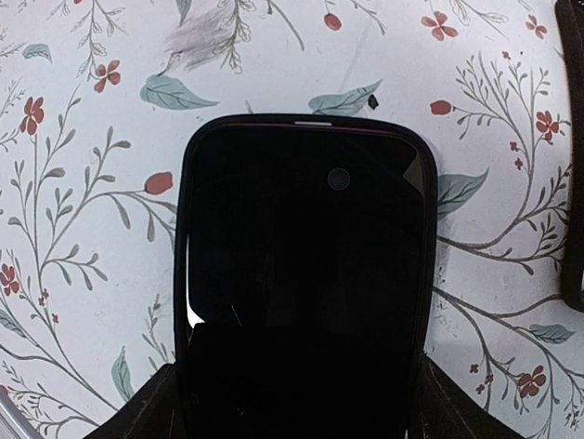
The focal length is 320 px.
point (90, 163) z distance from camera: 103mm
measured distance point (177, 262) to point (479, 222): 101mm
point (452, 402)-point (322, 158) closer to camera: point (452, 402)
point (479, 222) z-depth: 95mm
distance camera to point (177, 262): 96mm
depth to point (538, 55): 94mm
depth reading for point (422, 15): 97mm
